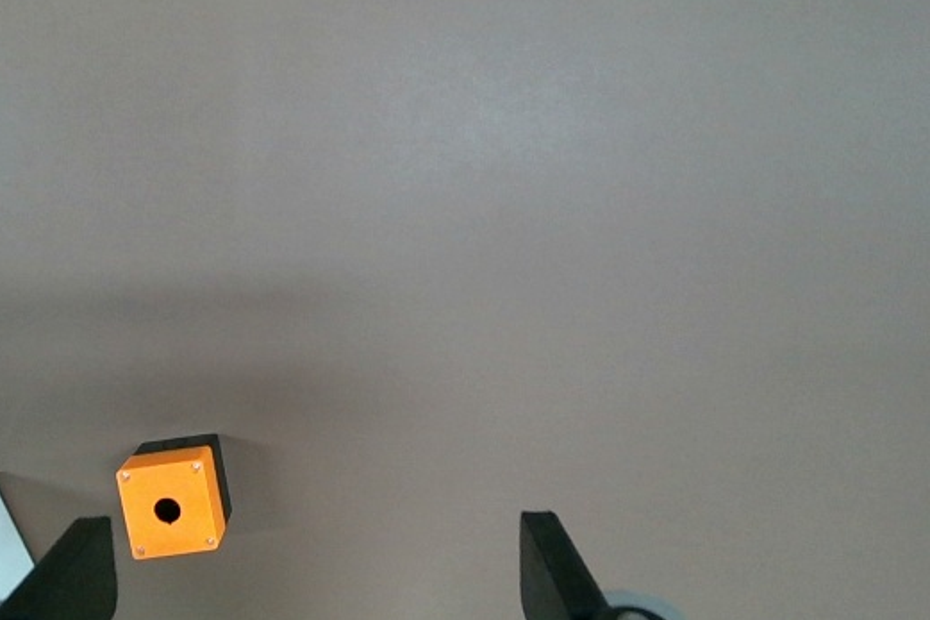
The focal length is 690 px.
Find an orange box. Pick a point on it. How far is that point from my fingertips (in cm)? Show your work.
Where the fingertips would meet: pixel (317, 524), depth ≈ 16.4 cm
Orange box: pixel (174, 483), depth ≈ 55.3 cm
Ahead = object depth - fingertip depth = 55.3 - 16.4 = 38.9 cm
Right of the fingertips ≈ -14.1 cm
Down from the fingertips ≈ 10.9 cm
Distance = sqrt(ahead^2 + right^2 + down^2) = sqrt(38.9^2 + (-14.1)^2 + 10.9^2) = 42.8 cm
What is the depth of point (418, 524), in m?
0.619
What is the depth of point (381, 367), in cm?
60.1
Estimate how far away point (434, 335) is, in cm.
59.8
